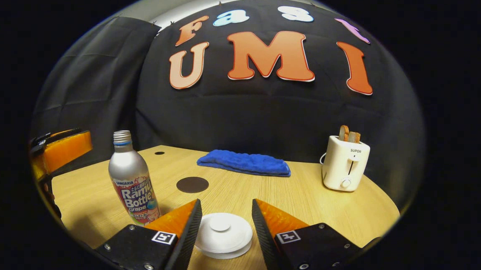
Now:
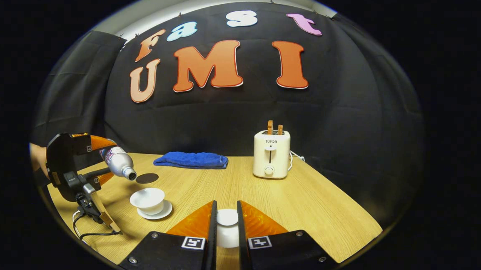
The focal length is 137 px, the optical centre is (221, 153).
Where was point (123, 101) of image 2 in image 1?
[160, 86]
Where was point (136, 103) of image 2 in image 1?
[177, 89]
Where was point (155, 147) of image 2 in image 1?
[198, 142]
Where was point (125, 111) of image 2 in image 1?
[162, 98]
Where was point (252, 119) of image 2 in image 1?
[318, 122]
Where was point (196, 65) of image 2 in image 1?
[257, 51]
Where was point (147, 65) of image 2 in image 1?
[192, 49]
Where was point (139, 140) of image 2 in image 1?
[179, 132]
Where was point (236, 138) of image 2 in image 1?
[298, 141]
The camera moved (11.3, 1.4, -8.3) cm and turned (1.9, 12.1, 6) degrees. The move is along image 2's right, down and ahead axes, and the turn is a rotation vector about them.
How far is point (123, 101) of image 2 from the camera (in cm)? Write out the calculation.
Same point in image 1: (160, 86)
Lens distortion: too large to triangulate
Depth by eye ≈ 59.7 cm
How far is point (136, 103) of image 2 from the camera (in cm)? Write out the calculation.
Same point in image 1: (177, 89)
Lens distortion: too large to triangulate
Depth by eye ≈ 60.3 cm
